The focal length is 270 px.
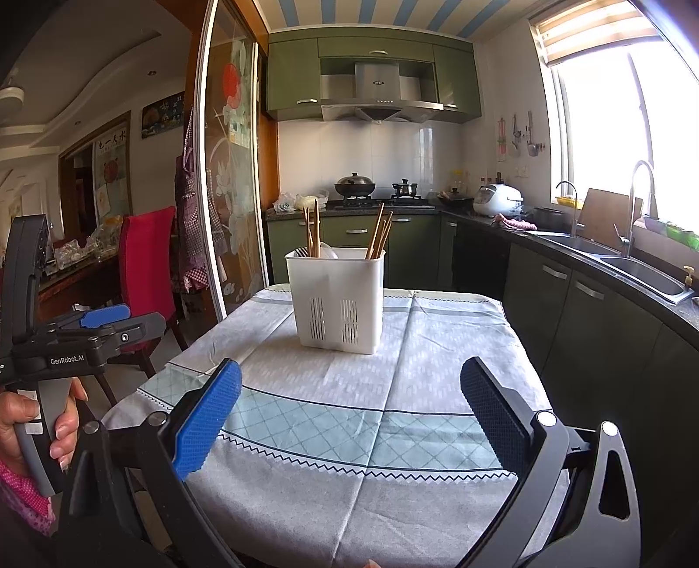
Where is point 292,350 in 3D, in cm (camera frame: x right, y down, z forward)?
(-9.5, 10.6, 44.8)

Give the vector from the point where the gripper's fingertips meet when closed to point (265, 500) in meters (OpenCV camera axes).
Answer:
(-0.081, 0.171, 0.065)

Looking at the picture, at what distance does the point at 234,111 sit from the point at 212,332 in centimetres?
131.0

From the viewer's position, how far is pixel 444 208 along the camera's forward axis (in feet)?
6.224

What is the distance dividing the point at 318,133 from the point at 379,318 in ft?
7.423

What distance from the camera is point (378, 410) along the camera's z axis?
0.316m

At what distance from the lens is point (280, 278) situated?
79.91 inches

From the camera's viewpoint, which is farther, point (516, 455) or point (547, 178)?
point (547, 178)

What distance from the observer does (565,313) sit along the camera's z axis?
0.715 meters

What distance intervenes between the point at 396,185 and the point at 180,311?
2.143 m

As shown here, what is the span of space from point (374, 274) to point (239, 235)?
1.248m

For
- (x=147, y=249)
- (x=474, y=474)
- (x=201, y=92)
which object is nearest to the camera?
(x=474, y=474)

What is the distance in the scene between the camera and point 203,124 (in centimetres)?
82.4

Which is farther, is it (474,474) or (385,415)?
(385,415)

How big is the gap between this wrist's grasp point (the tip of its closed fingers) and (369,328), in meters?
0.282

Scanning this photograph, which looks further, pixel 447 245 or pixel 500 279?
pixel 447 245

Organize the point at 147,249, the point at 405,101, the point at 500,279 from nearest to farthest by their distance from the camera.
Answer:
the point at 147,249 < the point at 500,279 < the point at 405,101

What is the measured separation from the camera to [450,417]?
290 millimetres

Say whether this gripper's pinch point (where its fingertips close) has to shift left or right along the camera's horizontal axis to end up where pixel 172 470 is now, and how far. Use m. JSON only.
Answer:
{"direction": "left", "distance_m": 0.047}

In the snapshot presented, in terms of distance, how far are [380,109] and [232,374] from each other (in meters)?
2.250

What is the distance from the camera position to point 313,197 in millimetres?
2099

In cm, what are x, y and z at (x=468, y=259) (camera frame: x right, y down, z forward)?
(72.8, -17.6, 150.3)

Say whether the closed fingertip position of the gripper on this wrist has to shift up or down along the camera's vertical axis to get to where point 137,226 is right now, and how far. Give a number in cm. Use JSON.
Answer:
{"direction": "up", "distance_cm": 28.3}

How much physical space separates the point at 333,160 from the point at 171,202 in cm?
173.3

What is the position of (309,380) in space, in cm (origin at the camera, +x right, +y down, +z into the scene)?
(-5.6, 13.4, 37.7)

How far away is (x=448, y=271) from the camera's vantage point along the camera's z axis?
72.98 inches

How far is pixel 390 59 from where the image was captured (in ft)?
5.167
